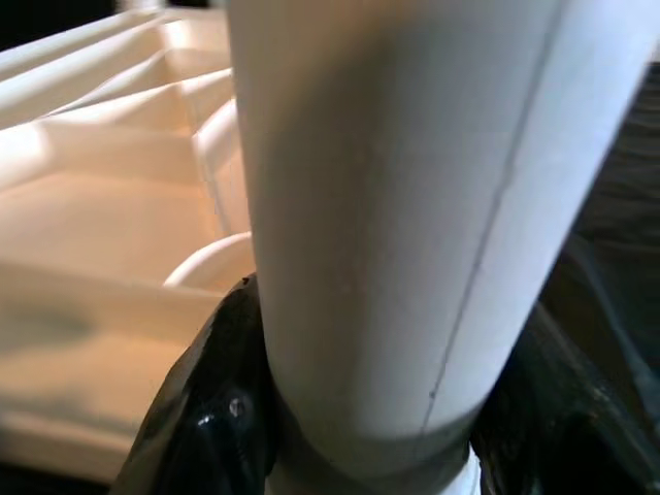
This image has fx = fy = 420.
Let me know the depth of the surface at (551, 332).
6.1 cm
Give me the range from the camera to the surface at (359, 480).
6.5 cm
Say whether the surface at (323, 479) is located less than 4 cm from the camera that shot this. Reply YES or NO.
NO
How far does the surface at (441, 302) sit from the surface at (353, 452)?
2.8 cm
